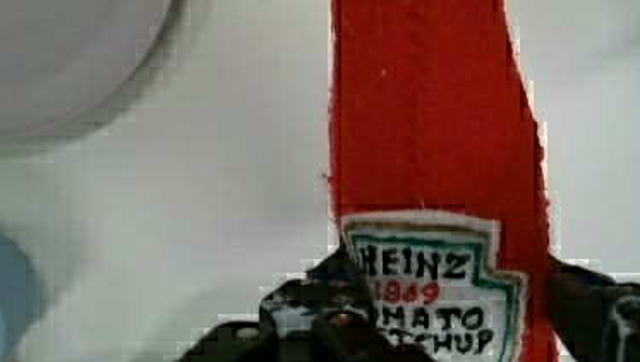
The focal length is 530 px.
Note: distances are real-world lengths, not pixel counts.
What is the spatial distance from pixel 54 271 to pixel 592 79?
0.342 m

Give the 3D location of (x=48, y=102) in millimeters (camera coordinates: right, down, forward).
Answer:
(-165, -48, 332)

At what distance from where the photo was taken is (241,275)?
1.035 ft

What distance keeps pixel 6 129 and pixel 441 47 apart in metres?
0.288

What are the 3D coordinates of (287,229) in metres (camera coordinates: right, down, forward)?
(-0.019, 0.028, 0.316)

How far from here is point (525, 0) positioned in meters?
0.320

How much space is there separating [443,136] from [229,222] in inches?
7.64

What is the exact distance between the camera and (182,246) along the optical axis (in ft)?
1.059

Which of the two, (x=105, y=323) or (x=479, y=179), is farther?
(x=105, y=323)

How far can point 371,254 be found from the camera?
153mm

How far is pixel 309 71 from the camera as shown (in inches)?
12.74

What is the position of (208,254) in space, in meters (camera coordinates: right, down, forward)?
(-0.066, 0.044, 0.320)

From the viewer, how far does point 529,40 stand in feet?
1.042

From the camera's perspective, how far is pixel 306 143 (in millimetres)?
322

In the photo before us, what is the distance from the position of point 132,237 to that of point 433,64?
0.236m

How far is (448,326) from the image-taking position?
15.3 cm

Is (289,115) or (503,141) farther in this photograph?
(289,115)

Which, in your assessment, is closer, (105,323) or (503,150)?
(503,150)

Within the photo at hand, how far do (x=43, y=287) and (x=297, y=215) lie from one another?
15.9 cm

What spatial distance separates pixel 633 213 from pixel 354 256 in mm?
219

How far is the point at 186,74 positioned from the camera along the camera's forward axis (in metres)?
0.330
